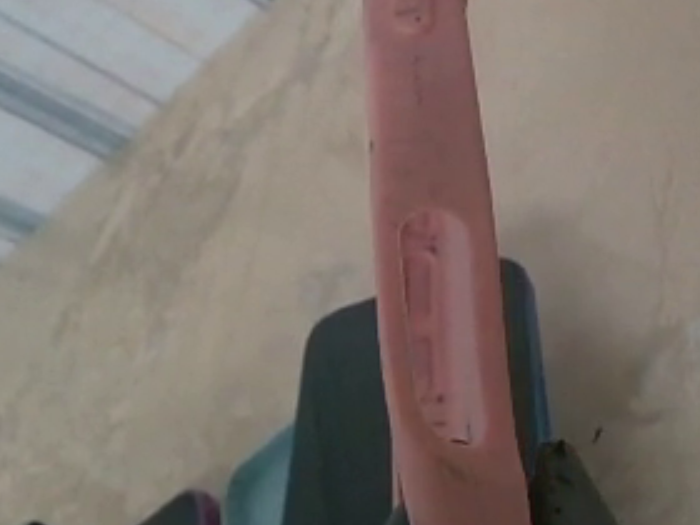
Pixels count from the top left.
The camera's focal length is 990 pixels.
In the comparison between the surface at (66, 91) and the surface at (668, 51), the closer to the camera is the surface at (668, 51).
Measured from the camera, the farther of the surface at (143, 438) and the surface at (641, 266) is the surface at (143, 438).
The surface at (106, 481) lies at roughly 0.46 m from the camera.
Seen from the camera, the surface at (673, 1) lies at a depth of 0.31 m.
